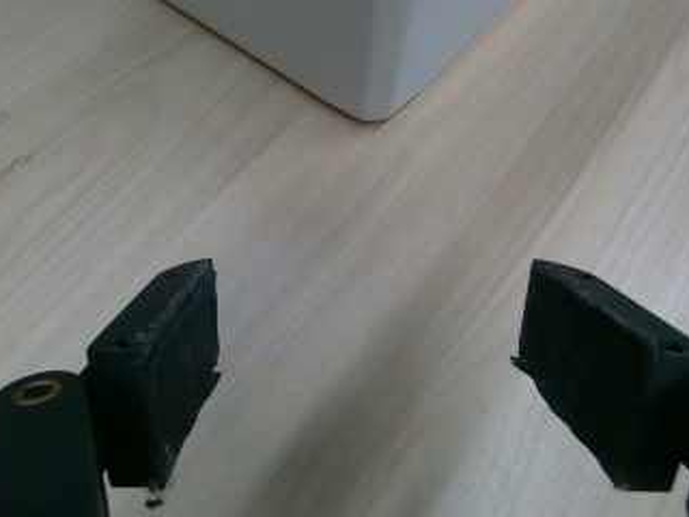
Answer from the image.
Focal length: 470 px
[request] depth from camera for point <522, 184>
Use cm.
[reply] Approx. 18.6 cm.
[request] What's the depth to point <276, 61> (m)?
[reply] Approx. 0.193 m.
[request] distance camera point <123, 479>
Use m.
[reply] Approx. 0.071 m.
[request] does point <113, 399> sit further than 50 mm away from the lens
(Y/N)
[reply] Y.
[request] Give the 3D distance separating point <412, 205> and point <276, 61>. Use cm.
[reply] Approx. 8.3 cm.
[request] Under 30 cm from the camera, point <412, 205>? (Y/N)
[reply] Y.
